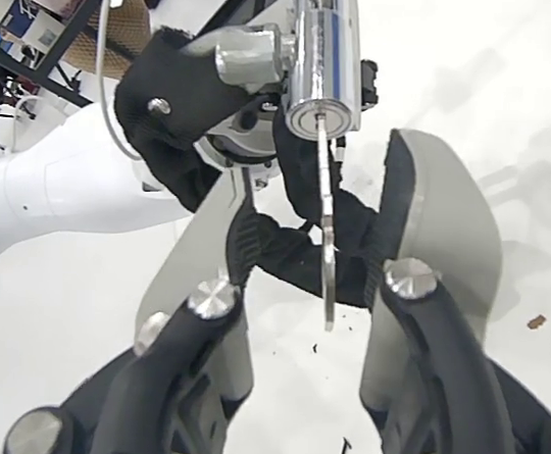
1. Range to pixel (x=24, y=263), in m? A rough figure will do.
3.10 metres
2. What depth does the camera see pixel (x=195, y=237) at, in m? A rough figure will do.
0.11 metres
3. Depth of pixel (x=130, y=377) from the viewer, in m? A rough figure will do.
0.08 metres
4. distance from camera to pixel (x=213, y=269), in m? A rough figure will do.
0.10 metres
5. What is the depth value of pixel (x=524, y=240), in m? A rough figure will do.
0.29 metres
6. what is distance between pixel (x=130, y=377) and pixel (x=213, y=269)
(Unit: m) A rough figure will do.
0.03 metres
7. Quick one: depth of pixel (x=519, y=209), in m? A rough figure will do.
0.29 metres
